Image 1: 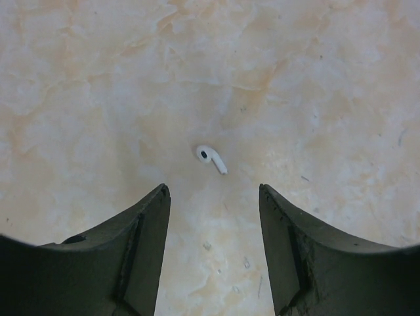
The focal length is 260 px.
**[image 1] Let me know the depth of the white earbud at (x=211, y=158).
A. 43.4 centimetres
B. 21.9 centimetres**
B

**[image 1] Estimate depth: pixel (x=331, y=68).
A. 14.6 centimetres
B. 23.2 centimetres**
B

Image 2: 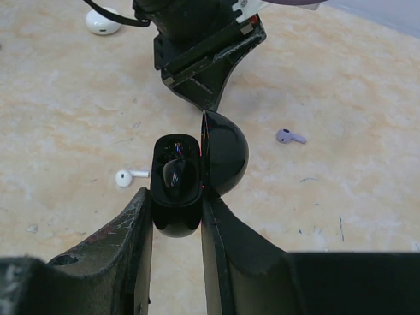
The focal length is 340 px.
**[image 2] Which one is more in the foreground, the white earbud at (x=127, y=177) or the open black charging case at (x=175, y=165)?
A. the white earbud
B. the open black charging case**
B

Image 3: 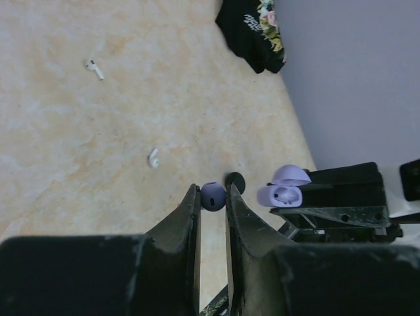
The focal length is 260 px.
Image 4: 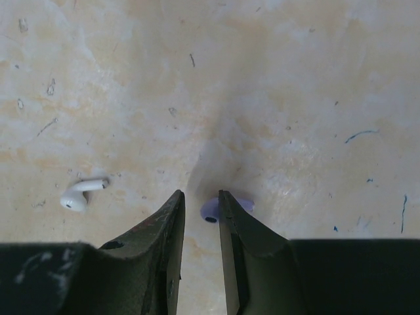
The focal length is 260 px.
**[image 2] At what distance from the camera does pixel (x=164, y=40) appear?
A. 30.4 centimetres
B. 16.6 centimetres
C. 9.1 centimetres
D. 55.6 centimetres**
A

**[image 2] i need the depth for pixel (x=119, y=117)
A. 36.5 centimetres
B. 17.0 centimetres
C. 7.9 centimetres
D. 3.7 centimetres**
A

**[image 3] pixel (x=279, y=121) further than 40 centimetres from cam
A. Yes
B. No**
A

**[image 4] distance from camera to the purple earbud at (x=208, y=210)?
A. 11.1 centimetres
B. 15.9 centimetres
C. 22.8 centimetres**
B

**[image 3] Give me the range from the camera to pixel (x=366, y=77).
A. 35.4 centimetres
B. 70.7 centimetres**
B

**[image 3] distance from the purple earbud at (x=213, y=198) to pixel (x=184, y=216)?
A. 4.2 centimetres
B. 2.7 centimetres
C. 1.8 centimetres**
A

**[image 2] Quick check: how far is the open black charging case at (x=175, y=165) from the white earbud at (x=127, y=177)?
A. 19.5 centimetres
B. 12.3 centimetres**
A

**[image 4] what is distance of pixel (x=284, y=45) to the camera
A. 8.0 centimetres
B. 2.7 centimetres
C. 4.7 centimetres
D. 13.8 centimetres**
D

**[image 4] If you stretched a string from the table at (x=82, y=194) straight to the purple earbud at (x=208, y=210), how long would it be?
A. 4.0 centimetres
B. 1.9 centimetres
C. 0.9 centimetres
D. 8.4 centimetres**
D

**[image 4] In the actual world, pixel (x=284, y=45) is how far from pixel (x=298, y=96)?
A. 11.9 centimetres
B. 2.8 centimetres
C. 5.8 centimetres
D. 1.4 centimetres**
B

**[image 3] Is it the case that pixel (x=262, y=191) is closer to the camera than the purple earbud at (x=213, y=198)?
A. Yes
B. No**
B

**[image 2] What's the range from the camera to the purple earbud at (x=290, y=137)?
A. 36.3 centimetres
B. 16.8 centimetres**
A

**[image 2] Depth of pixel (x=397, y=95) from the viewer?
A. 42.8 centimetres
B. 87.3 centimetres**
A

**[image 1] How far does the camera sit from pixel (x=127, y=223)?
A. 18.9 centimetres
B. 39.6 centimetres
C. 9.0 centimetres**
C

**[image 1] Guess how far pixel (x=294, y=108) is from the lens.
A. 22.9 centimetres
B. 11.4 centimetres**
A

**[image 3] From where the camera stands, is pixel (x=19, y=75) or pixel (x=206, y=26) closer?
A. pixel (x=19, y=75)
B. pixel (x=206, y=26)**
A

